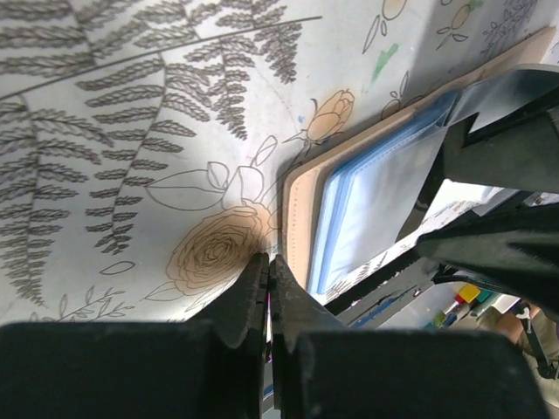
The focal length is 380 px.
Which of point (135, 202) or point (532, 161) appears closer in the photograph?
point (135, 202)

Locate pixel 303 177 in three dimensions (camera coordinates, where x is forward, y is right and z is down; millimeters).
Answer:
(123, 8, -10)

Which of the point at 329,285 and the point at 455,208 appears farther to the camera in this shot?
the point at 455,208

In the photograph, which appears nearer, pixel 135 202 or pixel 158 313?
pixel 135 202

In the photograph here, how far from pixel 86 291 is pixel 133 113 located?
54mm

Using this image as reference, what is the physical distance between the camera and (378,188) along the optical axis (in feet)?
0.509

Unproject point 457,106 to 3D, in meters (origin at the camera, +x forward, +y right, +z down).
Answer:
(0.154, 0.072, -0.042)

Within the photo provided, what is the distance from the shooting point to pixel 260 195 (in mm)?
122

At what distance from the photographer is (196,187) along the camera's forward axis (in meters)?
0.102

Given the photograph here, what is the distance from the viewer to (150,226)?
0.329ft

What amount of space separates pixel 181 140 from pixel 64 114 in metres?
0.026

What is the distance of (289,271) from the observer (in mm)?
119

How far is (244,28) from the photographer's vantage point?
80 mm

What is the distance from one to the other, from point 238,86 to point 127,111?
0.026 meters

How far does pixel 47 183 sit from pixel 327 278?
0.139m

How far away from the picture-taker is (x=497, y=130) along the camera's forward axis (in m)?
0.160

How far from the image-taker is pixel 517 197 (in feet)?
1.361
